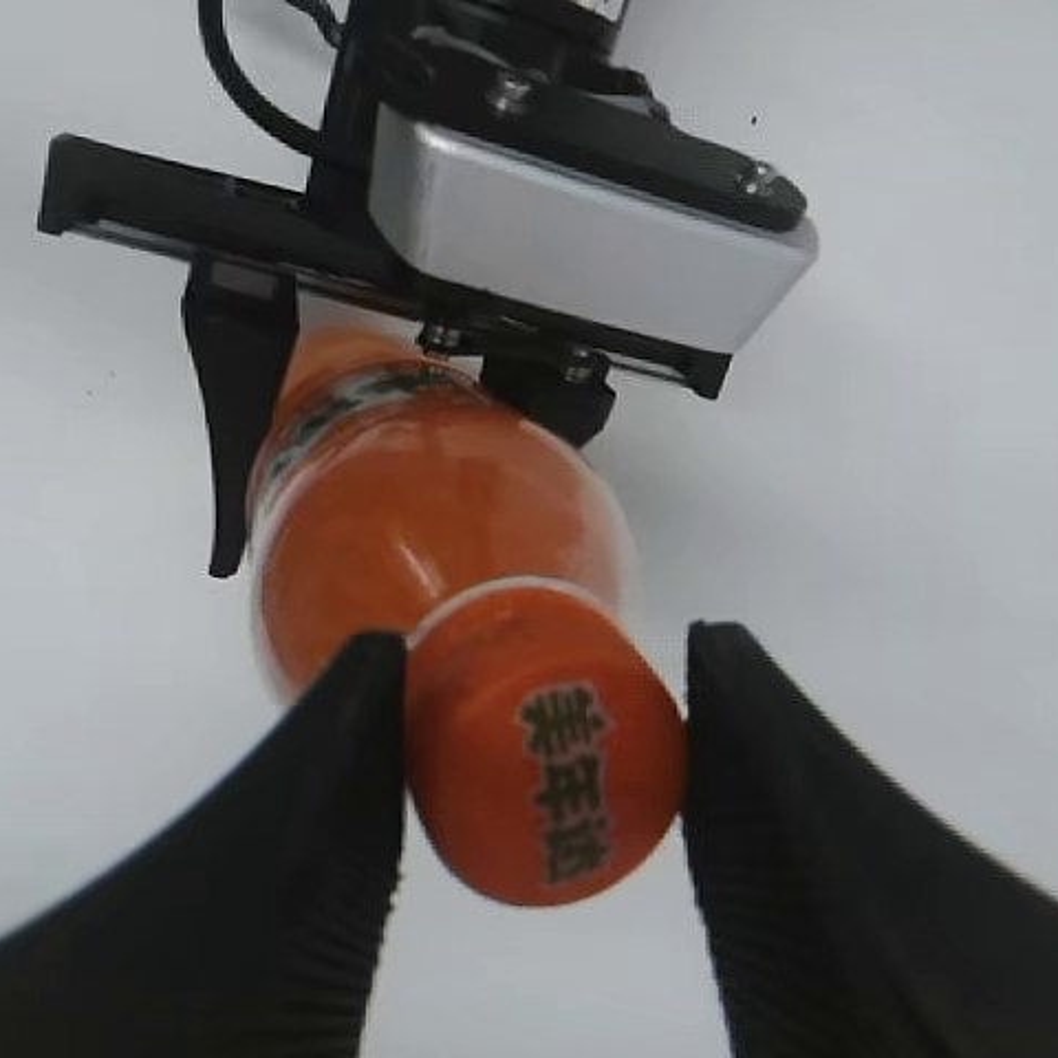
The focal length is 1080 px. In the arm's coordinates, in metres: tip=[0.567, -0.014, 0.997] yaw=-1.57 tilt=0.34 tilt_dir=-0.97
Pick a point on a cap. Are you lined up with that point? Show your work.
Cap: at (547, 781)
Where the gripper would land: (552, 717)
Gap right in the picture ~ -0.004 m
Gap up in the picture ~ -0.003 m
Picture right, in the arm's axes = (cos(yaw), sin(yaw)) = (cos(-1.57), sin(-1.57)) = (0.001, -1.000)
Picture up, in the arm's axes = (-sin(yaw), cos(yaw)) = (1.000, 0.001)
Move = gap right * picture right + gap up * picture up = -0.004 * (0.001, -1.000) + (-0.003) * (1.000, 0.001) = (-0.003, 0.004) m
New position = tip + move = (0.567, -0.014) + (-0.003, 0.004) = (0.564, -0.010) m
Length of the move = sqrt((-0.003)**2 + 0.004**2) = 0.005 m
Lined up (within 0.02 m)? 0.005 < 0.02, so yes
